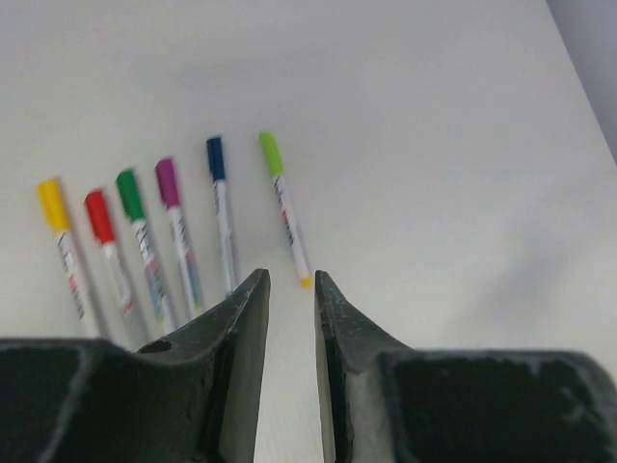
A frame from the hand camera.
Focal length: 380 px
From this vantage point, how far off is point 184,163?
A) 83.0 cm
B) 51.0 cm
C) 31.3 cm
C
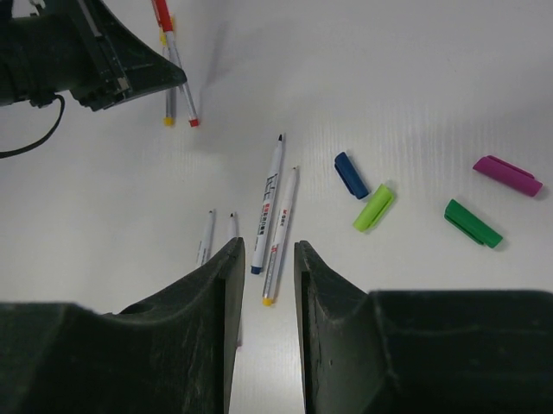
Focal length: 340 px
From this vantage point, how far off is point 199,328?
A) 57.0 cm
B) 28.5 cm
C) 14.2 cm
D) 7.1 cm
D
